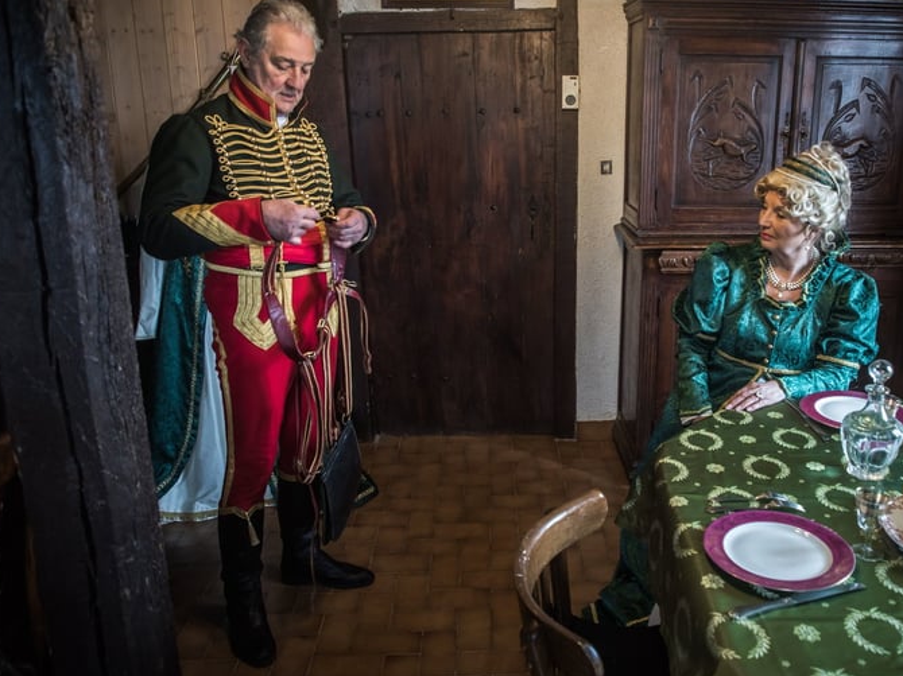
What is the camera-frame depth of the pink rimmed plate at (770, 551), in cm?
120.3
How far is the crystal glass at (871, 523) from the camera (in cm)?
125.9
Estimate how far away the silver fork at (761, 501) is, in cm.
134.6
